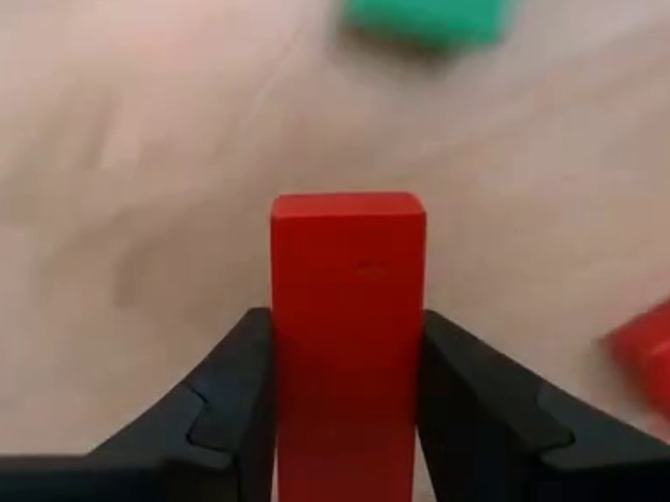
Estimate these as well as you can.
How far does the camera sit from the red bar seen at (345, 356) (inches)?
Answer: Around 3.7 in.
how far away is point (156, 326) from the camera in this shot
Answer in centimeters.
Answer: Close to 13.5 cm.
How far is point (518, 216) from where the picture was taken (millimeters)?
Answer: 138 mm from the camera.
